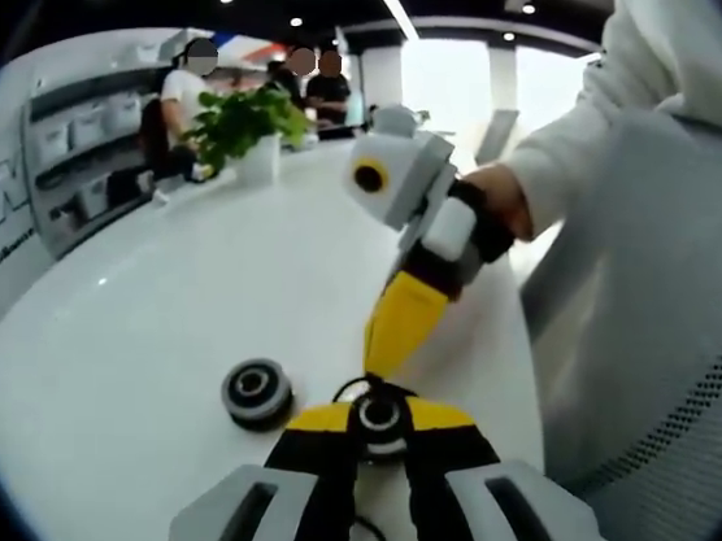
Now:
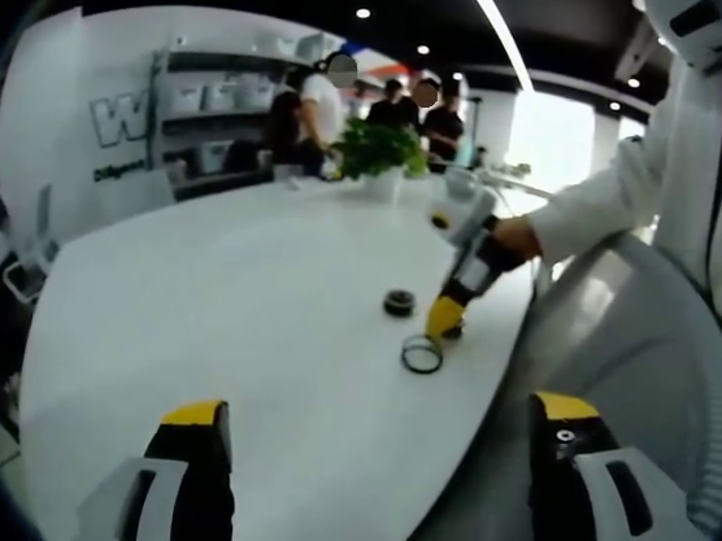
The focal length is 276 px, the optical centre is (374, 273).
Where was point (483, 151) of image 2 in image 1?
[375, 108]
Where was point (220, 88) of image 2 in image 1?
[85, 120]
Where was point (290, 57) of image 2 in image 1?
[152, 64]
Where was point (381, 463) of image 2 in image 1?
out of view
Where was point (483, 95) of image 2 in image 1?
[366, 53]
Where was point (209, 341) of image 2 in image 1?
out of view
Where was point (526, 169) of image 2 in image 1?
[425, 115]
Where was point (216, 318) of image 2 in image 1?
out of view
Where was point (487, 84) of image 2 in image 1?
[369, 43]
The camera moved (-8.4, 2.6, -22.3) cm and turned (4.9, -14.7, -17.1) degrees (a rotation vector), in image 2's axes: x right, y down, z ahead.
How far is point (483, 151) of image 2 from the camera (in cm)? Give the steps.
Same point in image 1: (375, 108)
Lens distortion: too large to triangulate
Depth ≈ 437.5 cm
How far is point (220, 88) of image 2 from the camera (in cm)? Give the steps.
Same point in image 1: (85, 120)
Lens distortion: too large to triangulate
Depth ≈ 151.7 cm
